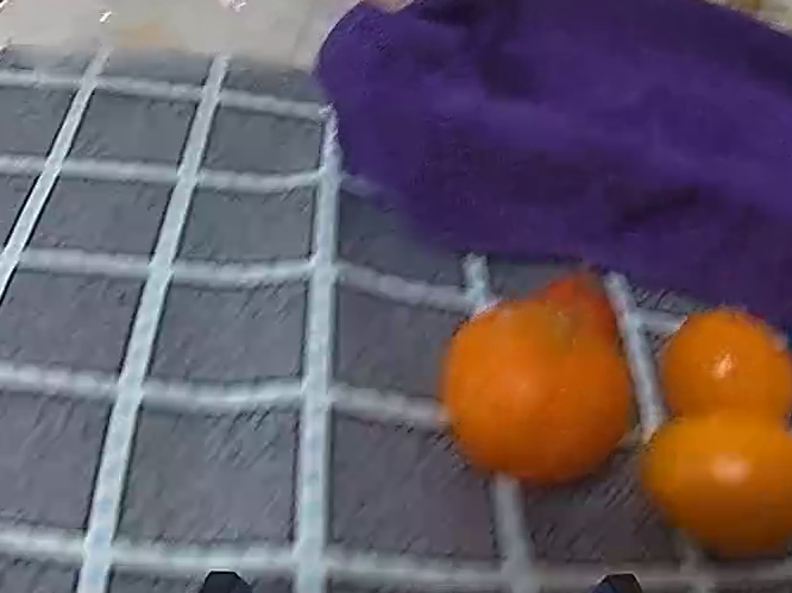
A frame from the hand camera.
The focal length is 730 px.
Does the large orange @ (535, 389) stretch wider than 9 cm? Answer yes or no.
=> No
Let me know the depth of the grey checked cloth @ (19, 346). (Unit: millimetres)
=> 154
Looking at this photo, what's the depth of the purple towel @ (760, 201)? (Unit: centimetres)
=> 18.8
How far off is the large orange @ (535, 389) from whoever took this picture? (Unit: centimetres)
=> 14.4
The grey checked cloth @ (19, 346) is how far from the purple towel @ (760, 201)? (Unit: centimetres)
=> 19.9
